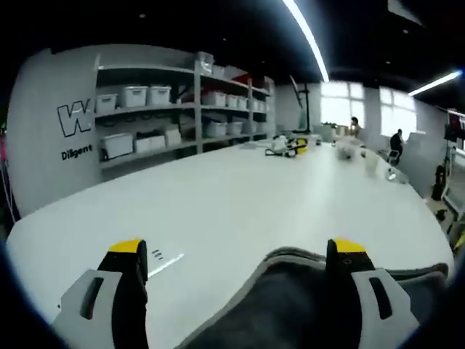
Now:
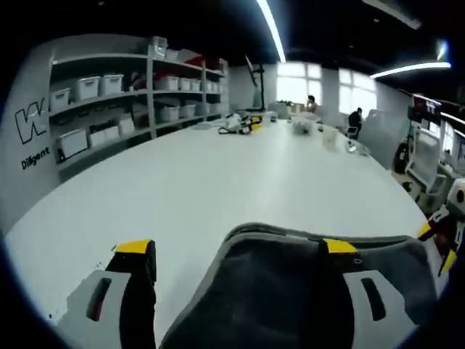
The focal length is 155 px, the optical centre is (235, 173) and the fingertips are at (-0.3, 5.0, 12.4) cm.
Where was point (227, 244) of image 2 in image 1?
[264, 266]
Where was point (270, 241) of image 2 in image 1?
[304, 266]
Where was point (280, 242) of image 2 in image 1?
[310, 266]
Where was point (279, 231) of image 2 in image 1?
[313, 257]
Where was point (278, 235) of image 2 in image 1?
[312, 260]
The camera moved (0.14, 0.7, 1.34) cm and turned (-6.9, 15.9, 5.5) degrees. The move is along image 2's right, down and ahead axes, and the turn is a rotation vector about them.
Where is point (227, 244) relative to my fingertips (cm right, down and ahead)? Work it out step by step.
Same point in image 1: (264, 266)
Lens distortion: too large to triangulate
Depth by eye ≈ 15.8 cm
Right of the camera ≈ -0.9 cm
Down from the camera ≈ 7.8 cm
From the fingertips = (right, down, depth) - fingertips = (-0.9, 7.8, 15.8) - (-0.3, 5.0, 12.4) = (-0.6, 2.8, 3.4) cm
If I closed now, would that point be between the fingertips? no
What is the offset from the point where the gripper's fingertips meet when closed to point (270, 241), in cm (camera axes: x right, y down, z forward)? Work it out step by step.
Same point in image 1: (304, 266)
Lens distortion: too large to triangulate
Depth by eye ≈ 16.1 cm
Right of the camera ≈ 4.0 cm
Down from the camera ≈ 7.7 cm
From the fingertips = (right, down, depth) - fingertips = (4.0, 7.7, 16.1) - (-0.3, 5.0, 12.4) = (4.3, 2.7, 3.7) cm
If I closed now, would that point be between the fingertips? no
